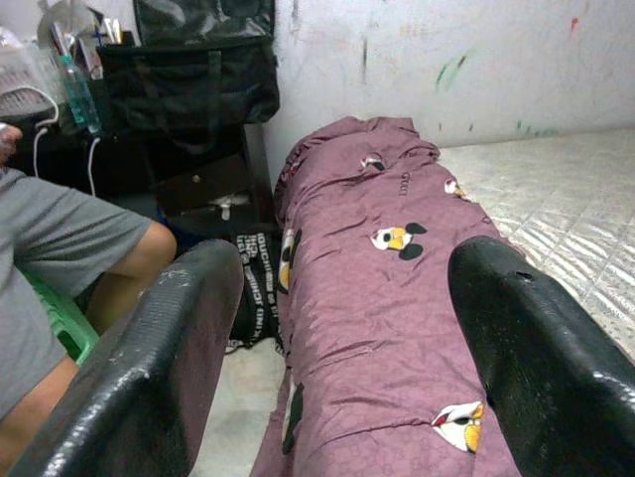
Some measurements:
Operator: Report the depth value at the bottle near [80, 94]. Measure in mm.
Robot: 1192
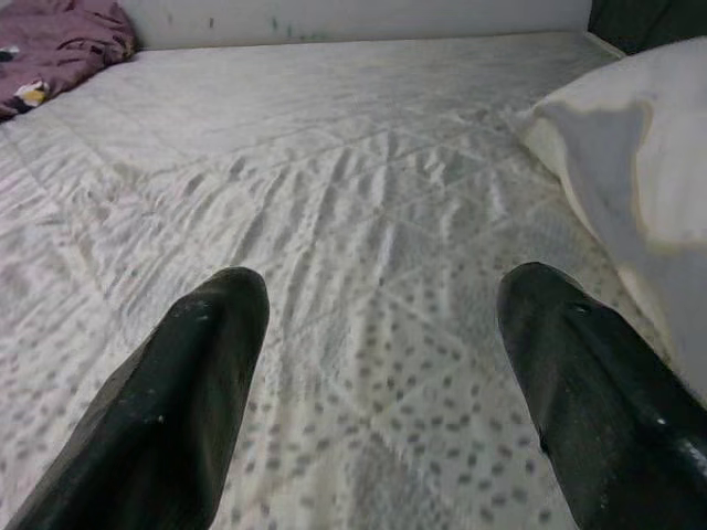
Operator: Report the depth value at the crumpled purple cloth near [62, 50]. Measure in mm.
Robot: 1143
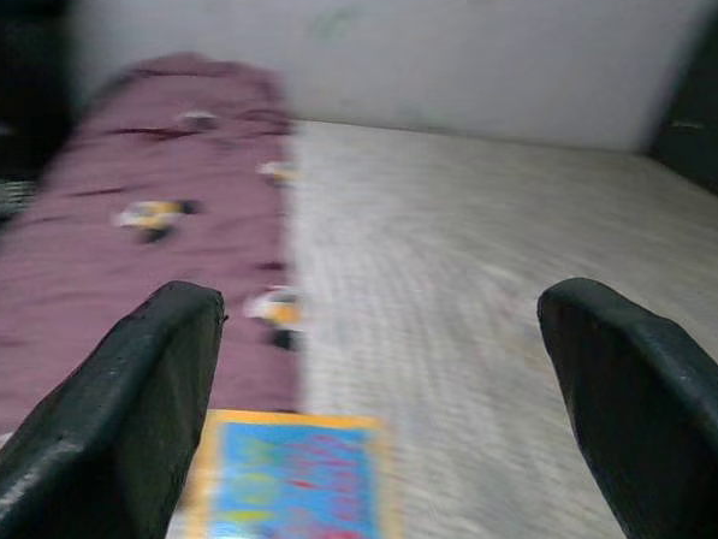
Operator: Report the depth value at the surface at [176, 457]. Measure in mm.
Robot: 80
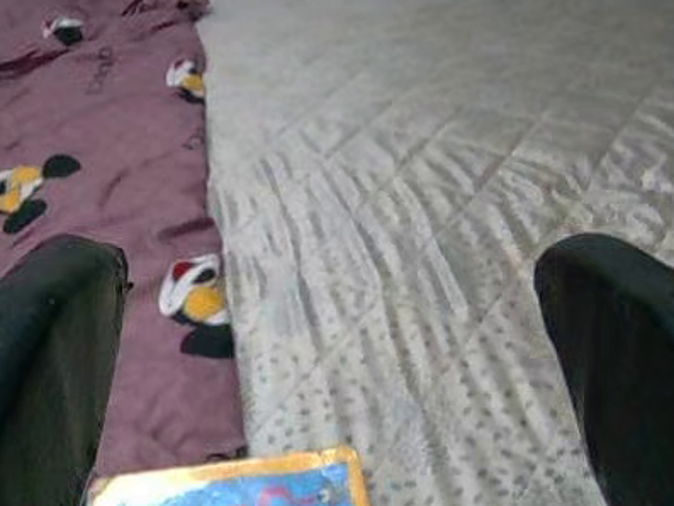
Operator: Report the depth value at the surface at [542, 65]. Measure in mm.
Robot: 998
